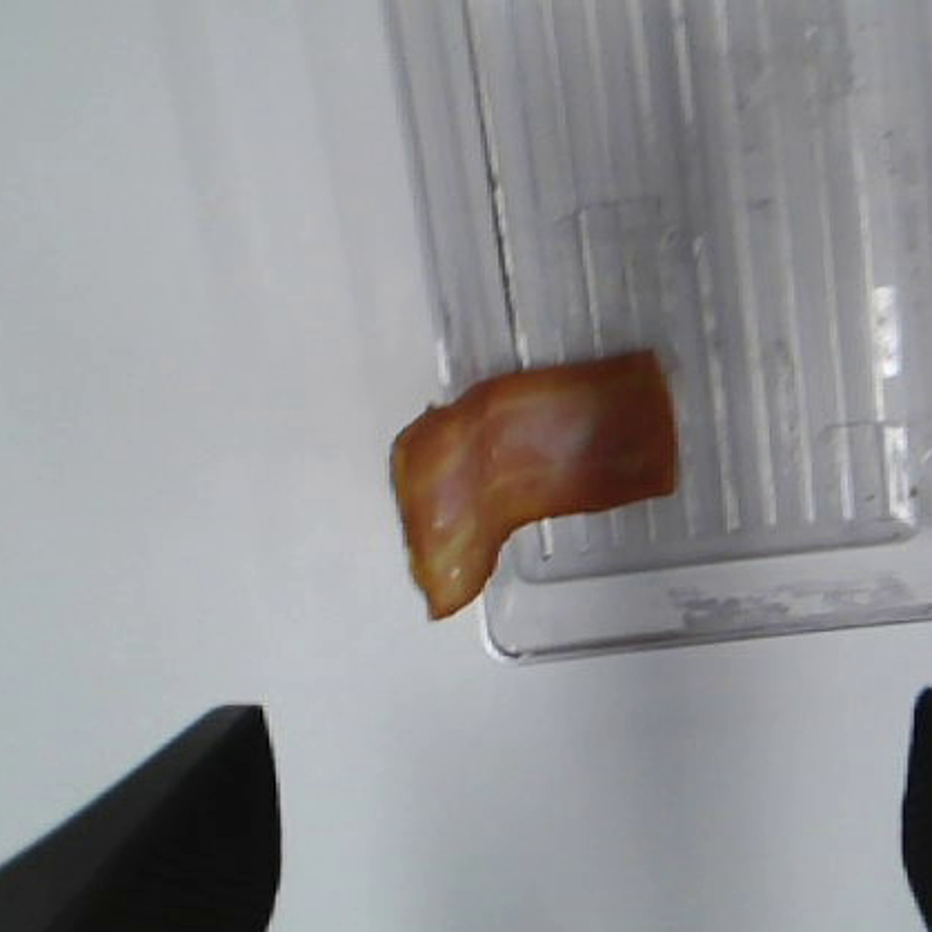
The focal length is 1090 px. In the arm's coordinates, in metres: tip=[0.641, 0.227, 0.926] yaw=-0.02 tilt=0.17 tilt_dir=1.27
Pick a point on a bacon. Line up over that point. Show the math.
Bacon: at (568, 439)
Where the gripper would land: (541, 470)
Error right in the picture ~ 0.008 m
Error up in the picture ~ 0.008 m
Picture right, in the arm's axes = (cos(yaw), sin(yaw)) = (cos(-0.02), sin(-0.02)) = (1.000, -0.020)
Picture up, in the arm's axes = (-sin(yaw), cos(yaw)) = (0.020, 1.000)
Move = error right * picture right + error up * picture up = 0.008 * (1.000, -0.020) + 0.008 * (0.020, 1.000) = (0.008, 0.008) m
Goal = tip + move = (0.641, 0.227) + (0.008, 0.008) = (0.649, 0.235) m
Length of the move = sqrt(0.008**2 + 0.008**2) = 0.011 m
Already lined up (within 0.02 m)? 0.011 < 0.02, so yes
